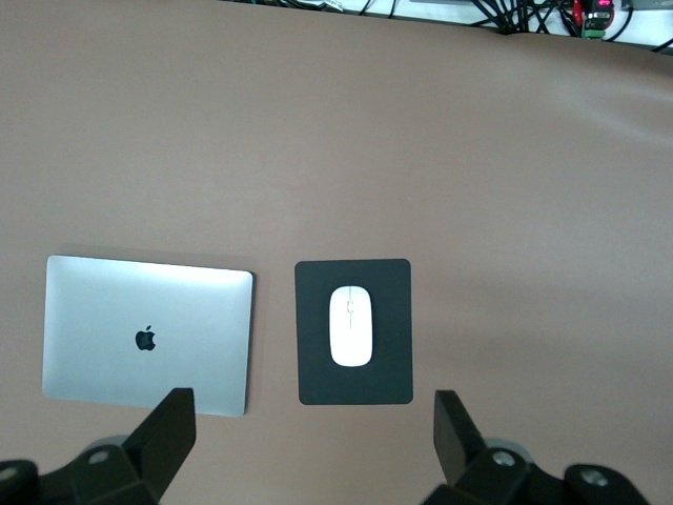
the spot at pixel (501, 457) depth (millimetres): 105
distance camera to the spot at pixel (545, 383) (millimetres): 575
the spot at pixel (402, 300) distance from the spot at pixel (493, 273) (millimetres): 134
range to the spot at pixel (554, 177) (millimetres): 566
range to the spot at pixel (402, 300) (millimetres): 578
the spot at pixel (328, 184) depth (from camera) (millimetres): 577
